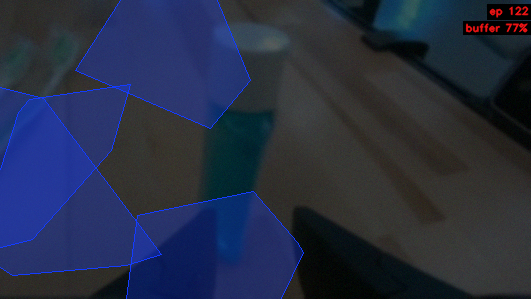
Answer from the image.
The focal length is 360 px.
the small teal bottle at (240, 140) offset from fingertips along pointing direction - 11 mm
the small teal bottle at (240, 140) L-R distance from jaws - Left: 6 mm
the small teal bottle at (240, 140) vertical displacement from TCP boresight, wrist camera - Up: 21 mm
